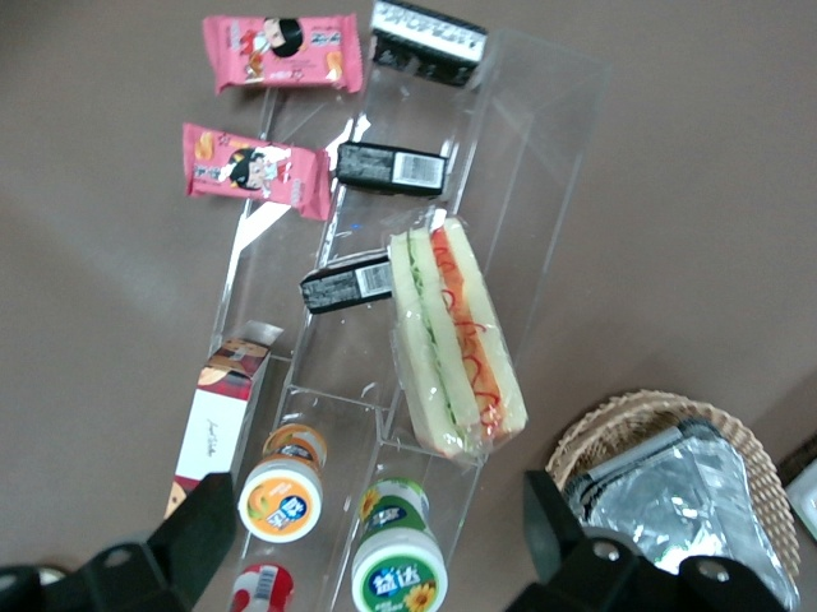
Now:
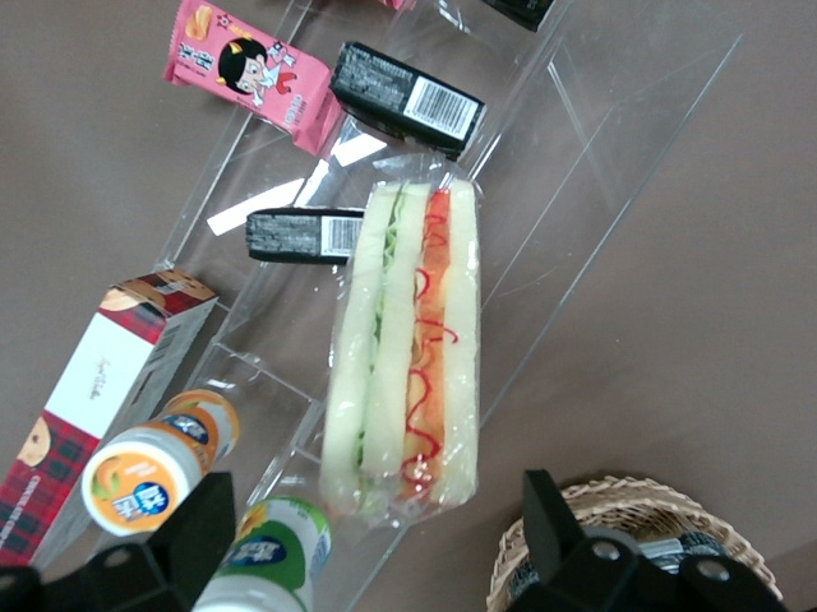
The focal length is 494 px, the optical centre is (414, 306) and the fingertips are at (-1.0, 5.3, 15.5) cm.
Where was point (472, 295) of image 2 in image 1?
[485, 296]
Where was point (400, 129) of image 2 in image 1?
[391, 191]
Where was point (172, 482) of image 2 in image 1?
[305, 491]
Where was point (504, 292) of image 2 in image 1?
[492, 280]
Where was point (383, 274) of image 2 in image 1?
[421, 301]
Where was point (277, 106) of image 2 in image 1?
[283, 192]
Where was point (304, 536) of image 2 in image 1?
[410, 499]
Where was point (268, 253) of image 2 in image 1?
[323, 307]
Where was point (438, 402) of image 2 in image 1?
[488, 371]
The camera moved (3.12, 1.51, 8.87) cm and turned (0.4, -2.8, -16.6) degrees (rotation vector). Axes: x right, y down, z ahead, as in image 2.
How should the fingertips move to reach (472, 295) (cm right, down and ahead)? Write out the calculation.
In image 1: (485, 296)
Lens distortion: small
Without the rotation = (485, 296) rotated by (-0.4, 2.8, 16.6) degrees = (509, 324)
Shift in x = 509 − 472 = 37 px
Pixels from centre = 509 − 414 = 95 px
Depth = (focal length × move right − pixels from centre × move ahead) / shift = (494 × 3.12 − 95 × 8.87) / 37 = (1541.28 − 842.65) / 37 = 698.63 / 37 = 18.9 cm
Right of the camera = (x − centre x) × depth / focal length = (472 − 414) × 18.9 / 494 = 2.2 cm
Down from the camera = (y − centre y) × depth / focal length = (295 − 306) × 18.9 / 494 = -0.4 cm
From the fingertips = (right, down, depth) − fingertips = (2.2, -0.4, 18.9) − (-1.0, 5.3, 15.5) = (3.2, -5.7, 3.4) cm
Between the fingers? no
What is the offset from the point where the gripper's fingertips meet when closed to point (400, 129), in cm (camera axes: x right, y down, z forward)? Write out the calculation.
In image 1: (391, 191)
Lens distortion: small
Without the rotation = (391, 191) rotated by (-0.4, 2.8, 16.6) degrees = (448, 196)
Shift in y = 196 − 129 = 67 px
Pixels from centre = 196 − 306 = -110 px
Depth = (focal length × move down − pixels from centre × move ahead) / shift = (494 × 1.51 − (-110) × 8.87) / 67 = (745.94 − (-975.7)) / 67 = 1721.64 / 67 = 25.7 cm
Right of the camera = (x − centre x) × depth / focal length = (400 − 414) × 25.7 / 494 = -0.7 cm
Down from the camera = (y − centre y) × depth / focal length = (129 − 306) × 25.7 / 494 = -9.2 cm
From the fingertips = (right, down, depth) − fingertips = (-0.7, -9.2, 25.7) − (-1.0, 5.3, 15.5) = (0.3, -14.5, 10.2) cm
Between the fingers? no
